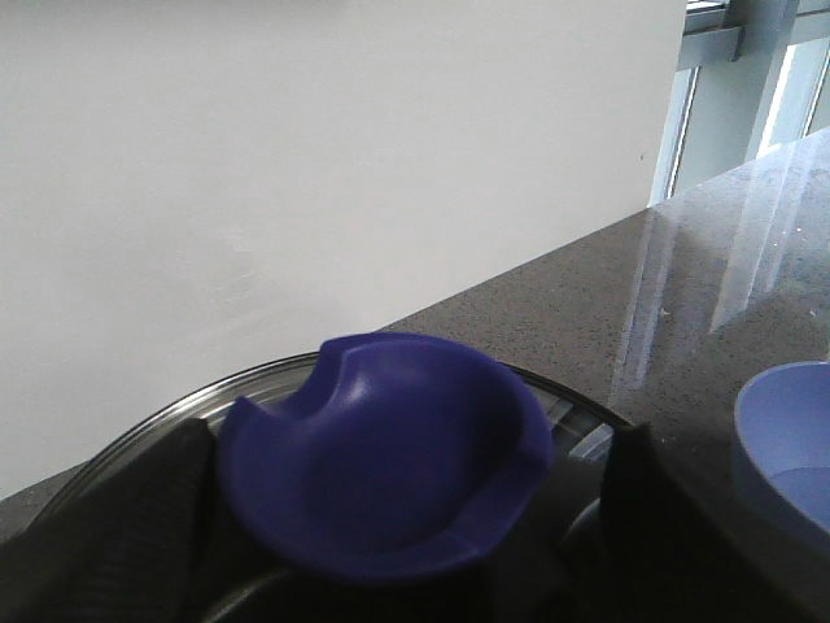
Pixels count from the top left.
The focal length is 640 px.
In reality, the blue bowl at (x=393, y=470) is 2.4 inches wide.
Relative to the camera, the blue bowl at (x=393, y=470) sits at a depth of 4.7 inches.
